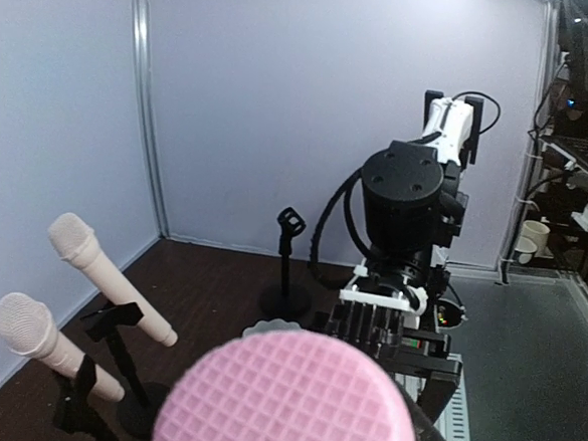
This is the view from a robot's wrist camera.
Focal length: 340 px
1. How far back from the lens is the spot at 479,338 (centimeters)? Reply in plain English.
The picture puts the spot at 479,338 at a depth of 59.5 cm.
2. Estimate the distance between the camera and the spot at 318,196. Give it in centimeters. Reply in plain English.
Along the camera's viewing axis, the spot at 318,196 is 87.8 cm out.
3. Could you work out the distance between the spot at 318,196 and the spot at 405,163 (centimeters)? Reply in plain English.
The real-world distance between the spot at 318,196 and the spot at 405,163 is approximately 65.6 cm.
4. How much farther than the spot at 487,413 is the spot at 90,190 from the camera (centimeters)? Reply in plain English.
Measured from the camera, the spot at 90,190 sits behind the spot at 487,413 by 30.1 cm.
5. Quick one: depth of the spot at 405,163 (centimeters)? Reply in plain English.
The estimated depth of the spot at 405,163 from the camera is 22.2 cm.
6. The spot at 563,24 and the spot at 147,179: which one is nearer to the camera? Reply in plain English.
Looking at the spot at 563,24 and the spot at 147,179, what sits nearer the lens is the spot at 563,24.
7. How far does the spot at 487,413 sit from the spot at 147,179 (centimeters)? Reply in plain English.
The spot at 147,179 and the spot at 487,413 are 102.5 cm apart.
